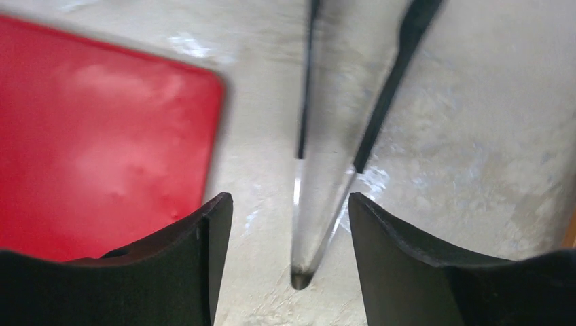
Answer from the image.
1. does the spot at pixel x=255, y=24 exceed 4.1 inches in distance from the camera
yes
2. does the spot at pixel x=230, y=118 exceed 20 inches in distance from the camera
no
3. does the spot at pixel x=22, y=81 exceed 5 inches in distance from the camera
yes
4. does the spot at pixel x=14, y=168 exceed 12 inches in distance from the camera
no
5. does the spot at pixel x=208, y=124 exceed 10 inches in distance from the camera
no
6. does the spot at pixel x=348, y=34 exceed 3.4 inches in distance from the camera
yes
